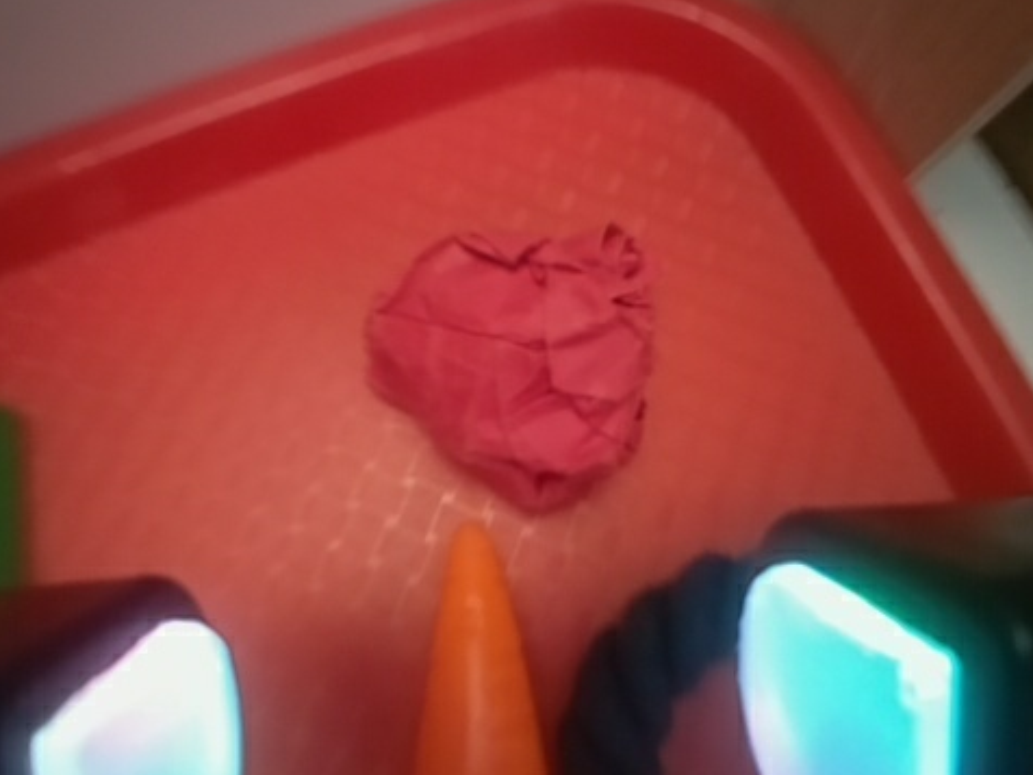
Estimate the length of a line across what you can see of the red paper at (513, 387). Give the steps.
Real size: about 4.8 cm
Edges: (502, 238), (522, 509)
Size in pixels = sqrt((522 - 502)^2 + (509 - 238)^2) = 272 px
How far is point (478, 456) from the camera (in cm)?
11.6
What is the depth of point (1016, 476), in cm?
13.3
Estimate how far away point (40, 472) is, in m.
0.138
